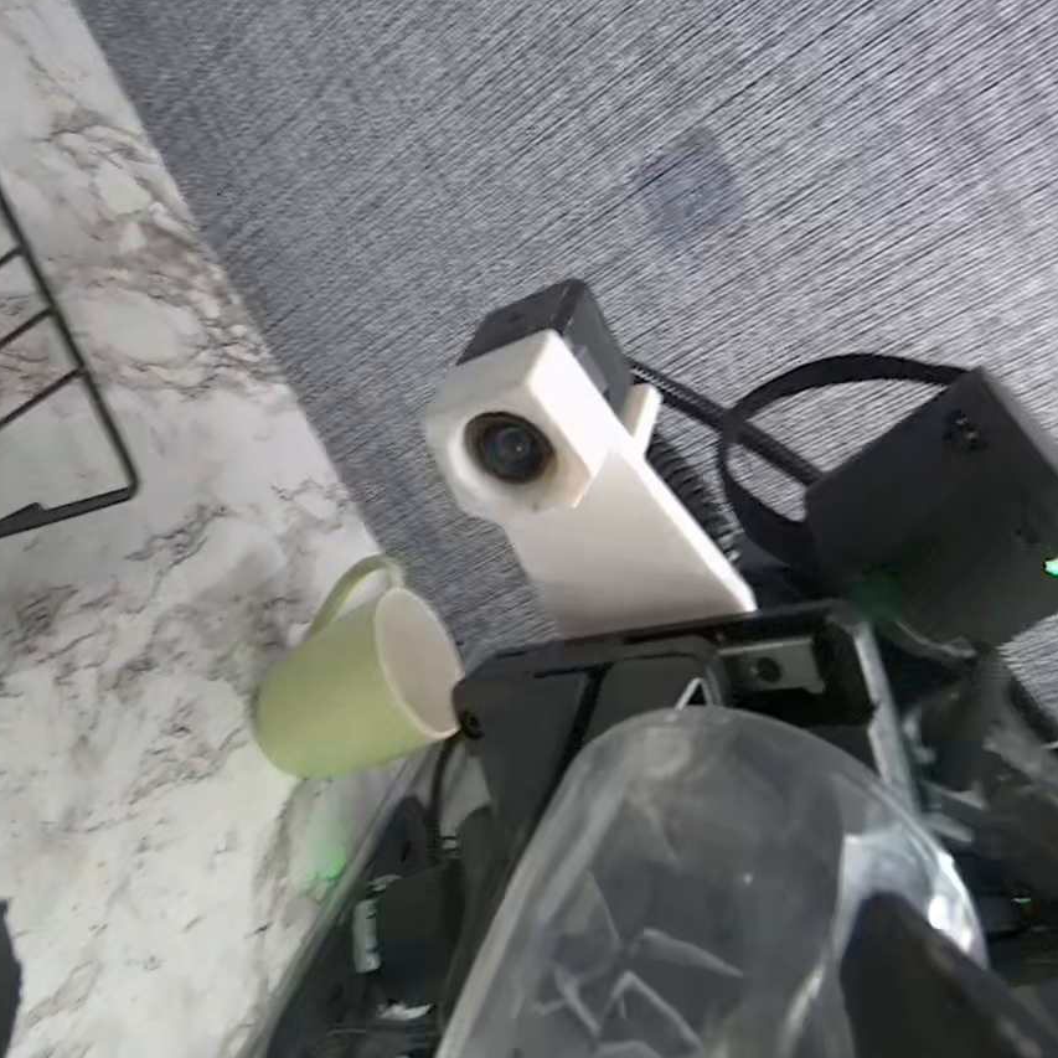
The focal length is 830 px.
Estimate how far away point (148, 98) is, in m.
0.749
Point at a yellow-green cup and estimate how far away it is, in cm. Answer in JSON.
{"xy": [356, 692], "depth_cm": 44.1}
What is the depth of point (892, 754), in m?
0.172
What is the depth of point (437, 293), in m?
0.708
